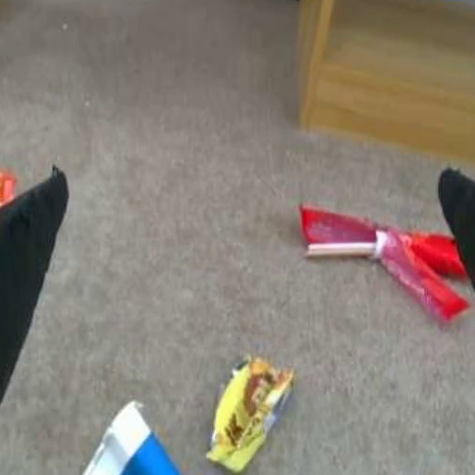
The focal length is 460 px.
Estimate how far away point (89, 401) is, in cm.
43.1
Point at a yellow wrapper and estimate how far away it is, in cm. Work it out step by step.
Location: (251, 403)
Edge pixels: (220, 400), (272, 425)
Size in the image = sqrt((272 - 220)^2 + (425 - 400)^2) = 58 px
True size: about 5.2 cm
Depth = focal length * true size / size in the image = 460 * 5.2 / 58 = 41.2 cm
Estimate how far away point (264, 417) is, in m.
0.415
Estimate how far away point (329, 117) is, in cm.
76.7
